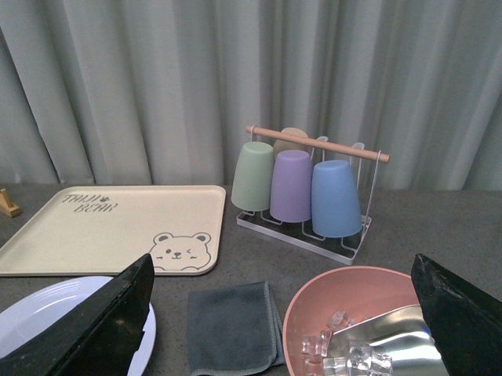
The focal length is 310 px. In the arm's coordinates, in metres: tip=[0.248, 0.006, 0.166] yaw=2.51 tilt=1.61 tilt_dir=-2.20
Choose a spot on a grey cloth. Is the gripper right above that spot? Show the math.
Grey cloth: at (234, 332)
Going straight down, the gripper lands: below the image
Error right in the image: about -0.040 m
Error up in the image: about 0.190 m
Image right, in the arm's axes = (cos(yaw), sin(yaw)) = (cos(2.51), sin(2.51)) = (-0.807, 0.590)
Image up, in the arm's axes = (-sin(yaw), cos(yaw)) = (-0.590, -0.807)
Move = error right * image right + error up * image up = -0.040 * (-0.807, 0.590) + 0.190 * (-0.590, -0.807) = (-0.080, -0.177) m
Target = tip + move = (0.248, 0.006) + (-0.080, -0.177) = (0.168, -0.171) m
Length of the move = sqrt((-0.080)^2 + (-0.177)^2) = 0.194 m
Lined up (within 0.02 m)? 0.194 >= 0.02, so no
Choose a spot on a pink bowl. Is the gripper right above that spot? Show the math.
Pink bowl: at (363, 291)
Going straight down, the gripper lands: below the image
Error right in the image: about 0.121 m
Error up in the image: about 0.200 m
Image right, in the arm's axes = (cos(yaw), sin(yaw)) = (cos(2.51), sin(2.51)) = (-0.807, 0.590)
Image up, in the arm's axes = (-sin(yaw), cos(yaw)) = (-0.590, -0.807)
Move = error right * image right + error up * image up = 0.121 * (-0.807, 0.590) + 0.200 * (-0.590, -0.807) = (-0.216, -0.090) m
Target = tip + move = (0.248, 0.006) + (-0.216, -0.090) = (0.032, -0.084) m
Length of the move = sqrt((-0.216)^2 + (-0.090)^2) = 0.234 m
Lined up (within 0.02 m)? 0.234 >= 0.02, so no
